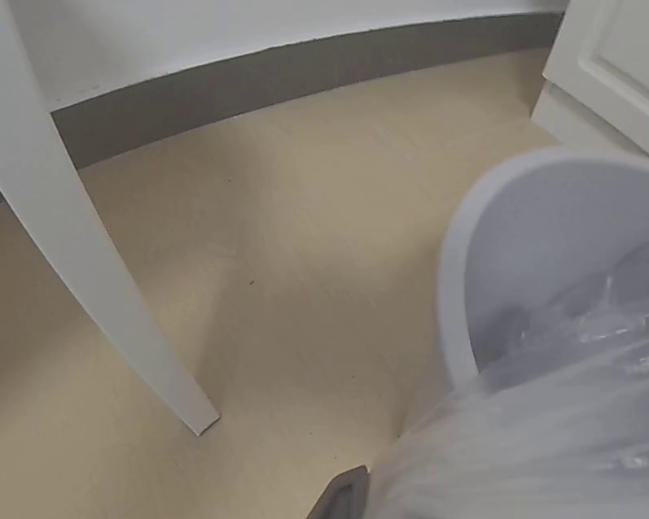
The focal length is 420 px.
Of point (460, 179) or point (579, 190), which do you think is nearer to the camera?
point (579, 190)

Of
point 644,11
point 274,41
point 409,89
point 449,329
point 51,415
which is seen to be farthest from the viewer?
point 409,89

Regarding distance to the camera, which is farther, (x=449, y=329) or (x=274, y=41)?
(x=274, y=41)

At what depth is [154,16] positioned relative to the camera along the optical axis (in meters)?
0.45

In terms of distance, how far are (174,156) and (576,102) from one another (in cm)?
58.8

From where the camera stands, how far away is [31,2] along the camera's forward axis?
0.37 m

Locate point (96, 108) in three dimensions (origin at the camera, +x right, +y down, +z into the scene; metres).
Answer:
(-0.295, -0.192, 0.493)

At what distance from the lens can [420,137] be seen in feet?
1.95

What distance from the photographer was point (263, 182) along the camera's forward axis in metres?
0.53

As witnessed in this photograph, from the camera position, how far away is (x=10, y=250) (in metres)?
0.45

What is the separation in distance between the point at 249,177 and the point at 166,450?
0.33 meters

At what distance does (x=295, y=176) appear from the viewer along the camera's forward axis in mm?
533

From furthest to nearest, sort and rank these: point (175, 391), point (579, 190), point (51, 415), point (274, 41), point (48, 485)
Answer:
point (274, 41)
point (51, 415)
point (48, 485)
point (175, 391)
point (579, 190)

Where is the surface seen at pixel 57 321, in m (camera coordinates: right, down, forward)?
(-0.278, 0.063, 0.399)

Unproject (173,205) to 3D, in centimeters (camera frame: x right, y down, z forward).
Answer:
(-18.4, -6.5, 49.9)

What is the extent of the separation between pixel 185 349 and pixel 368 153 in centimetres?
34.8

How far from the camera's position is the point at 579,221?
0.22m

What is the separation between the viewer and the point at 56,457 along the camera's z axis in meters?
0.32

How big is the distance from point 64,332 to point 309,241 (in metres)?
0.28

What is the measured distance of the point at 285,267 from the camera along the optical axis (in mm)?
447

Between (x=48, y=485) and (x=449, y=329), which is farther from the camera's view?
(x=48, y=485)

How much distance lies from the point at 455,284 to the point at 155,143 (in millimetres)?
541

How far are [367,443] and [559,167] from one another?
0.26 meters
